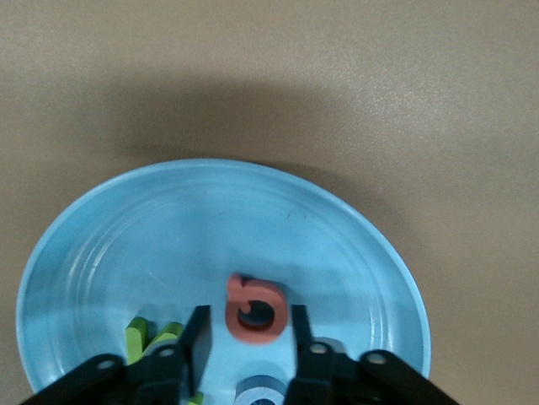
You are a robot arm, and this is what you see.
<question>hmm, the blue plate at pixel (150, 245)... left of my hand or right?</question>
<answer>left</answer>
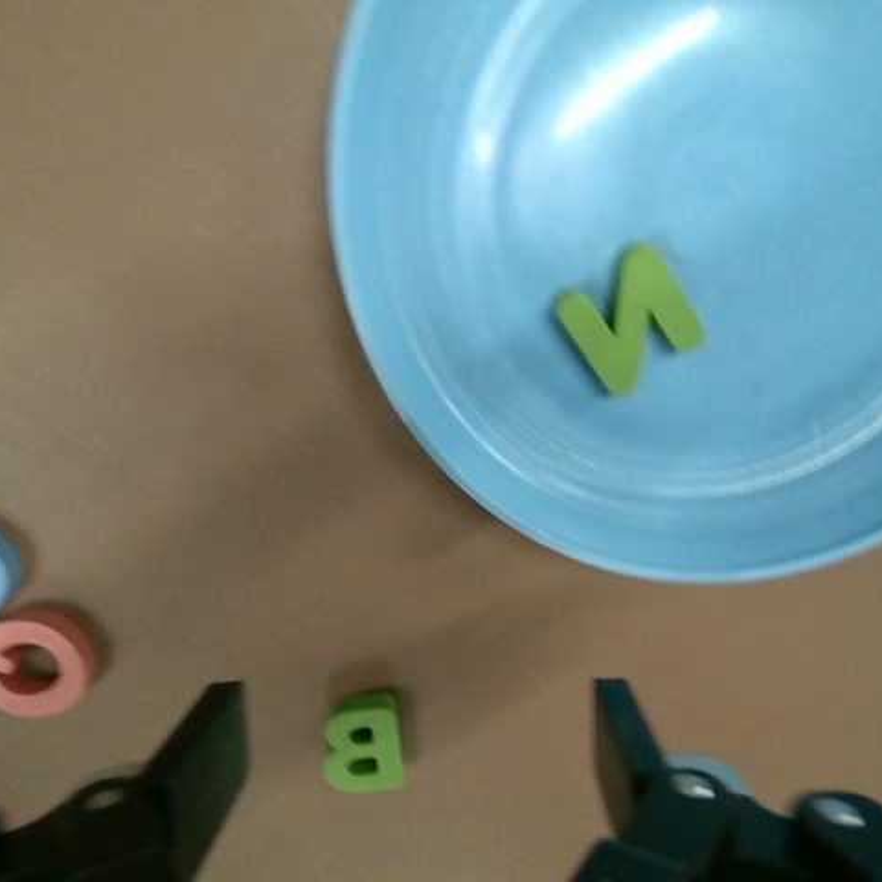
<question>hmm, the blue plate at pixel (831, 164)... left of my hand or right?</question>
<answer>right</answer>
